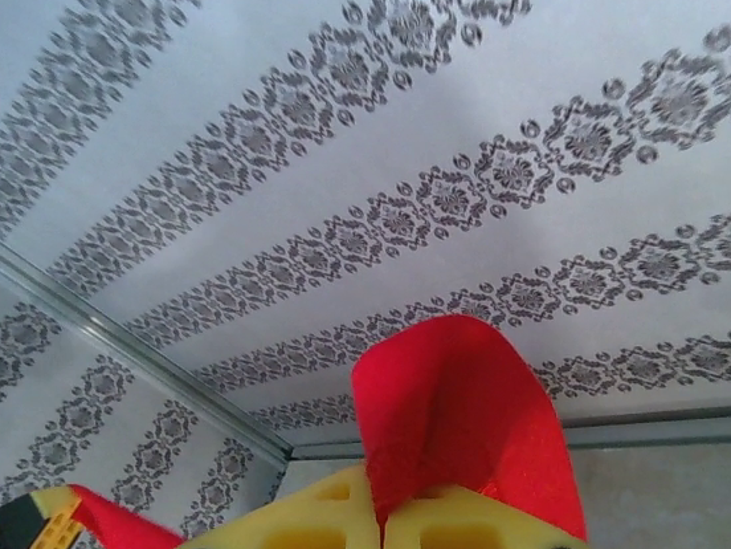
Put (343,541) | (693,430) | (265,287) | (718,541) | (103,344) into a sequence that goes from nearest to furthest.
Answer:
(343,541) < (718,541) < (693,430) < (265,287) < (103,344)

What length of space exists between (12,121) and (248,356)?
41.2 centimetres

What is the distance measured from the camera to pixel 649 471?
1.692 ft

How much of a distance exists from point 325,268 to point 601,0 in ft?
1.17

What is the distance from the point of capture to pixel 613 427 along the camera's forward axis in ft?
1.89

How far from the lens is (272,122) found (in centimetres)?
44.6

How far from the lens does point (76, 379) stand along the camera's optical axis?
31.03 inches

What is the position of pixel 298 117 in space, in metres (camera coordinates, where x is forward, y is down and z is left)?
(0.434, -0.129, 0.055)

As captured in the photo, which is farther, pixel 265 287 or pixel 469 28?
pixel 265 287

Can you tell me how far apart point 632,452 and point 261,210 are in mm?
465

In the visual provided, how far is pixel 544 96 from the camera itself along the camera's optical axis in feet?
1.16

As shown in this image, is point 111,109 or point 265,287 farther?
point 265,287

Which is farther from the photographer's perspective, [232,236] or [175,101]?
[232,236]

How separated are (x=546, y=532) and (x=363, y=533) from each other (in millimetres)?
24

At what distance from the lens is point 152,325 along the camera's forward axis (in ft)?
2.62

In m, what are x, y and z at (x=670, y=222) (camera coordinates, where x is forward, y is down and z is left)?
(0.392, -0.040, -0.232)

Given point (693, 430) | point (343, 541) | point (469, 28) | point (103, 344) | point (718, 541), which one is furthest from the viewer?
point (103, 344)

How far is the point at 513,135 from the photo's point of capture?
1.260 ft

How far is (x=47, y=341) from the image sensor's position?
2.541 ft

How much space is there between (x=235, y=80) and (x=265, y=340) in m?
0.39

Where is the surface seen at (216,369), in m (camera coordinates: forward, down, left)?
(0.847, 0.155, 0.243)

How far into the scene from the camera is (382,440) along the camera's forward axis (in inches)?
3.23

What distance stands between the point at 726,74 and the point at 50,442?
877 millimetres
